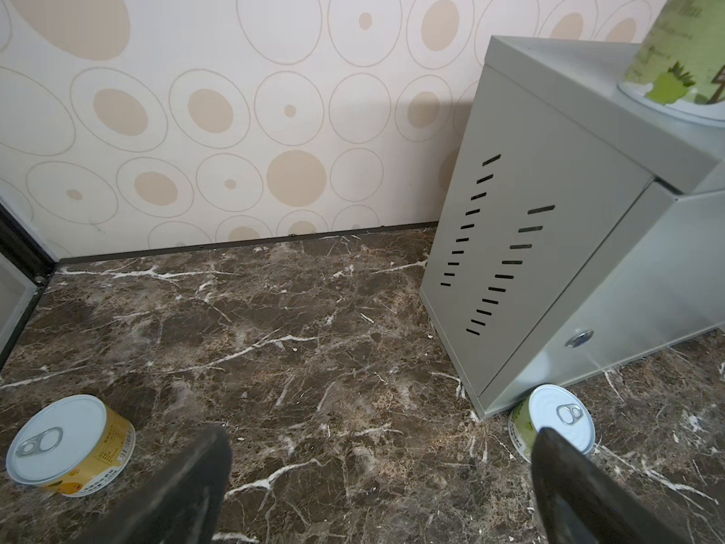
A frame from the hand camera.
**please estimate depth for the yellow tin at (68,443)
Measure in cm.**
31.1

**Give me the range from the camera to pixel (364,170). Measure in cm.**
57.8

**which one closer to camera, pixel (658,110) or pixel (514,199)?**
pixel (658,110)

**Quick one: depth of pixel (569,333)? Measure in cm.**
26.4

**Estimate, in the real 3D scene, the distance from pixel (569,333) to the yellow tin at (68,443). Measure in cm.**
48.3

